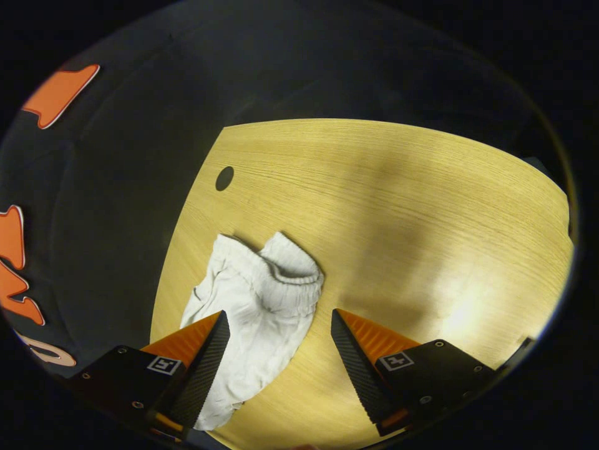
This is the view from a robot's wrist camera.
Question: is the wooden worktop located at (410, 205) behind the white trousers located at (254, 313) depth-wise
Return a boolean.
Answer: false

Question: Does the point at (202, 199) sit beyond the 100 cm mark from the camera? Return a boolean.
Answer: false

